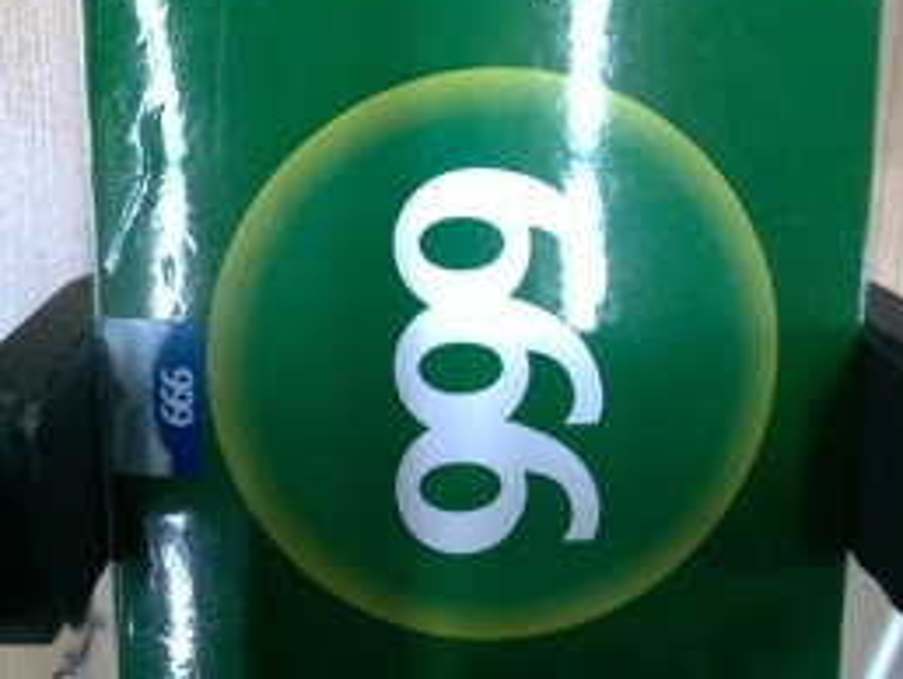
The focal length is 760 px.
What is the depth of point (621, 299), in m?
0.07
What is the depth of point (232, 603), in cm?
7.8
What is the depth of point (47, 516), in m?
0.07
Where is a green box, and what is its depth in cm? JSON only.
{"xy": [481, 117], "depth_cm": 7.1}
